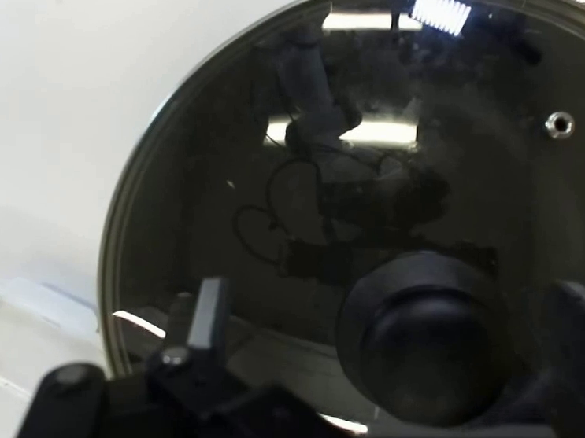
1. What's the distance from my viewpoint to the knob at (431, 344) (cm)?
about 17.6 cm
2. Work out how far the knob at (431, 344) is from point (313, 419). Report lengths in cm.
about 9.3 cm
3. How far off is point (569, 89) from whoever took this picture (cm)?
about 22.1 cm
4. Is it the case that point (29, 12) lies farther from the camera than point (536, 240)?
yes
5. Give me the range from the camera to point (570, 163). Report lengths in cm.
about 22.8 cm
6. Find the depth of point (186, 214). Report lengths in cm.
about 24.7 cm
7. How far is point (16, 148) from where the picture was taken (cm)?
about 34.5 cm
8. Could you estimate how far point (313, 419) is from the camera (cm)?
about 9.1 cm
